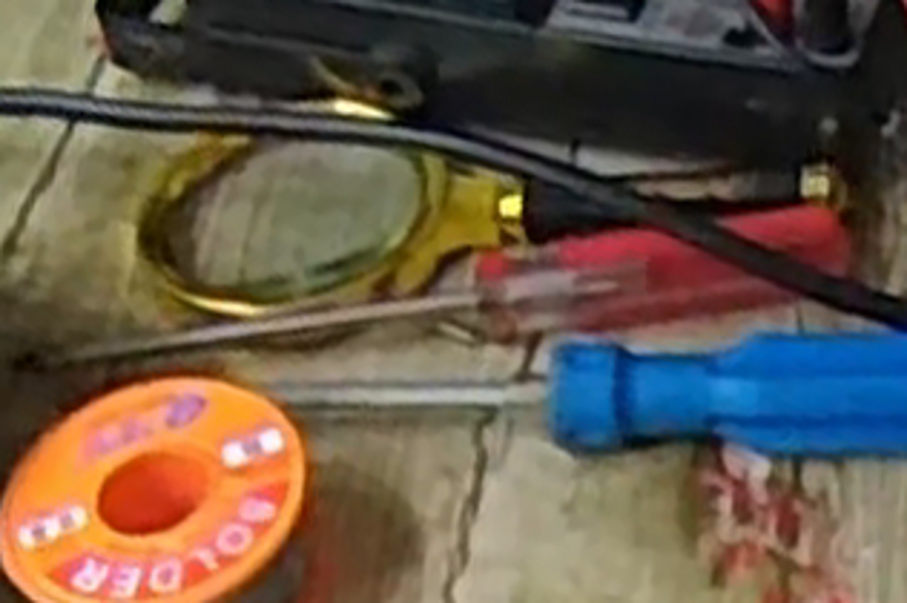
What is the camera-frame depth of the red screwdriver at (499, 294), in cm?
44.2
